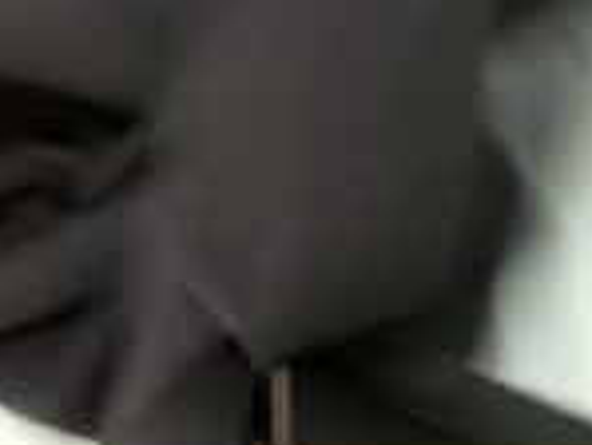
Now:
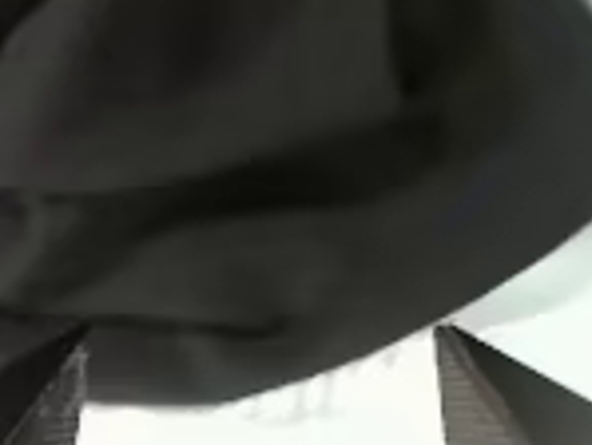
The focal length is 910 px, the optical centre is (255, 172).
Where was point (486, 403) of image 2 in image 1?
on the gripper
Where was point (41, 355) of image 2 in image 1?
on the gripper
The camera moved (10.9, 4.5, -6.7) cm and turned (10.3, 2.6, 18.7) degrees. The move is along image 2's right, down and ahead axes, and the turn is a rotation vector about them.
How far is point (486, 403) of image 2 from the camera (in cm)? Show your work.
In image 1: it moves with the camera, so can't triangulate
Estimated depth ≈ 16.5 cm
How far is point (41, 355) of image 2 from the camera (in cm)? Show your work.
In image 1: it moves with the camera, so can't triangulate
Estimated depth ≈ 17.2 cm
